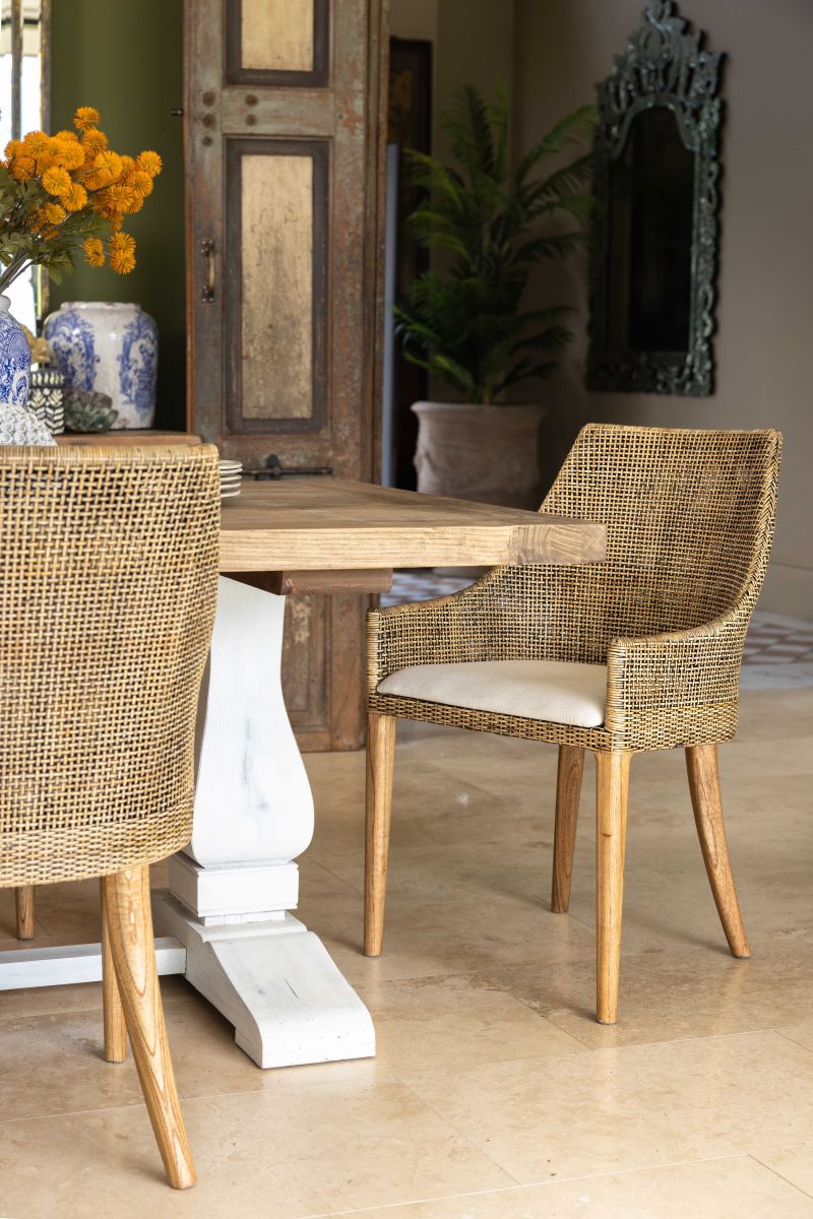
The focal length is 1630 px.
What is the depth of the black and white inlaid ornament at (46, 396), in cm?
346.5
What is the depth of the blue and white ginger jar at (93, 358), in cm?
402.3
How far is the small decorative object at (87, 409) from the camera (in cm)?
387.1
